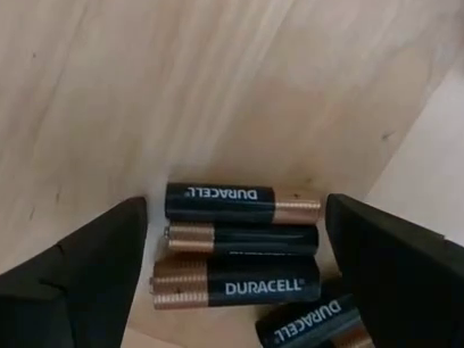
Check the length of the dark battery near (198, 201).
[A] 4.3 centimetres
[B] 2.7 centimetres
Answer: [A]
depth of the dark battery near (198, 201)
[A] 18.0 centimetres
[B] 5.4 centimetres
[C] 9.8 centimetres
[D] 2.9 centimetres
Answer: [C]
